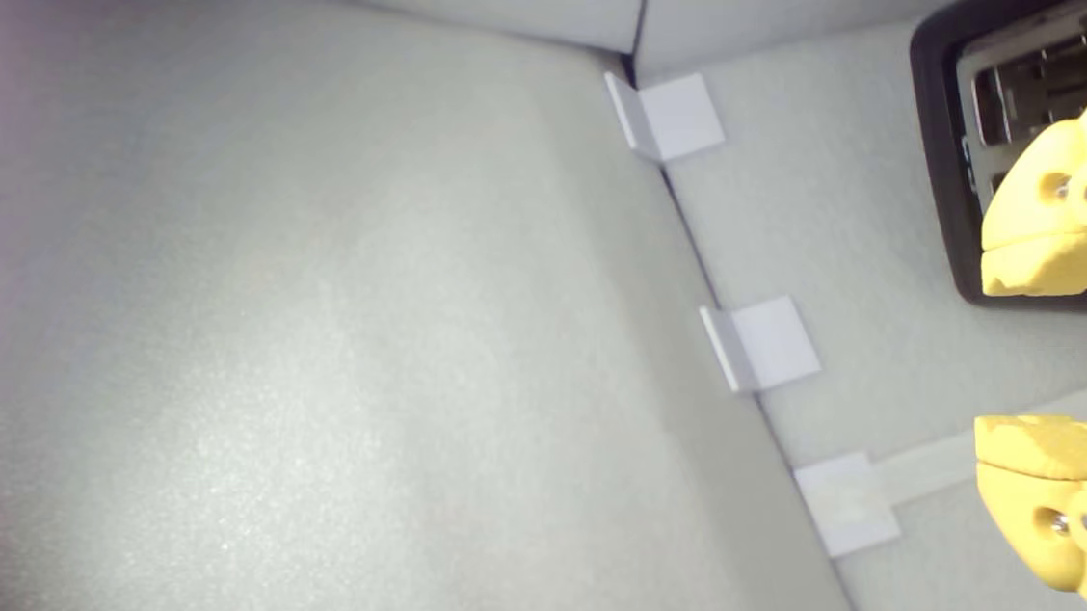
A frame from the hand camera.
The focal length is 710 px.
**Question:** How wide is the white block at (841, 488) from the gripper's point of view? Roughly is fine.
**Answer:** 60 millimeters

